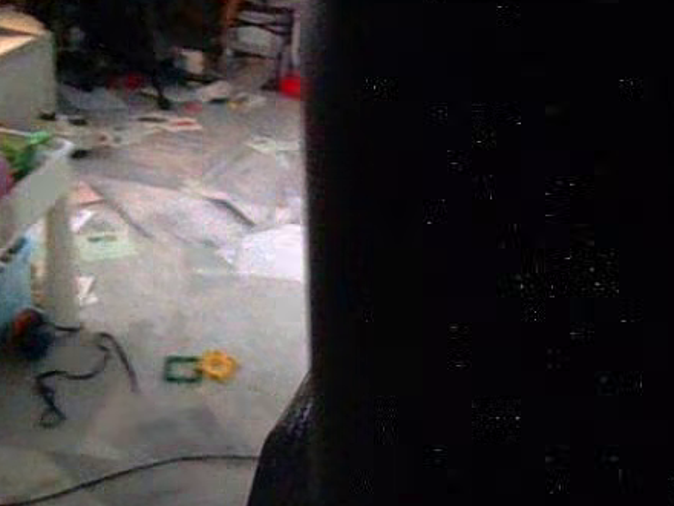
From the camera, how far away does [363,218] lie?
0.173 ft

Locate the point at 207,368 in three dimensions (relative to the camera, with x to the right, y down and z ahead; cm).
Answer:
(-26.0, 23.4, 127.5)

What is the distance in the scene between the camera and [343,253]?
0.054 metres

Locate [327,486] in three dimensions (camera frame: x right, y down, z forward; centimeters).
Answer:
(-0.1, 2.3, 6.1)

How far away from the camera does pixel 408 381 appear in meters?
0.058

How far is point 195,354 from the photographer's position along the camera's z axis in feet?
4.286

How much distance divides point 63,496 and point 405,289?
3.567ft

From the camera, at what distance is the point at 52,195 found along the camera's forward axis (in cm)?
110.1

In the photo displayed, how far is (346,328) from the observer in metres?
0.056

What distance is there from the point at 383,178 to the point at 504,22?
0.015m

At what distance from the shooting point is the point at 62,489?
990 millimetres

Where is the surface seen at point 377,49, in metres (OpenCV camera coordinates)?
(0.003, -0.016, 0.049)

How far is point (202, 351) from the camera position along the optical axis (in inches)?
51.76

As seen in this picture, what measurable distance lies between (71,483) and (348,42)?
1108mm

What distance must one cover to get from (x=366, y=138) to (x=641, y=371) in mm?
33

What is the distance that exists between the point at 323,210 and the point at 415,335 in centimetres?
1.4

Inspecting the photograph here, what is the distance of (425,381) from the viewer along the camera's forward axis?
0.058 meters
